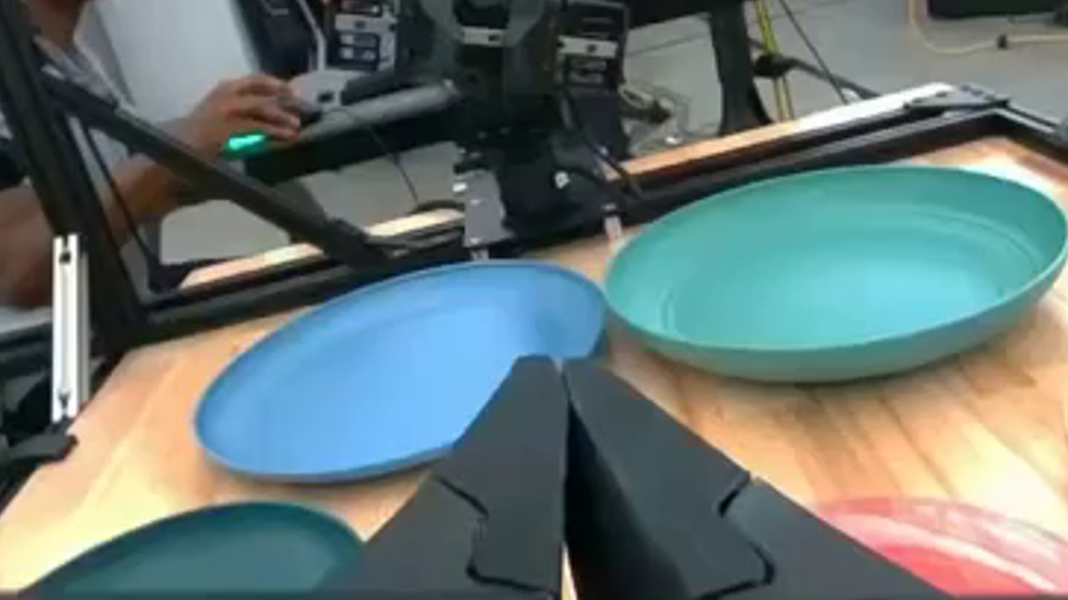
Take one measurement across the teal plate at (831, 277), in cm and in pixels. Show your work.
True size ≈ 23.7 cm
Edges: (607, 298), (1067, 253)
Size in pixels = √((1067 − 607)² + (298 − 253)²) = 462 px
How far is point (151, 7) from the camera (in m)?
5.181
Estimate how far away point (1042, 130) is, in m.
0.670
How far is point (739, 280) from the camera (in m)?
0.593
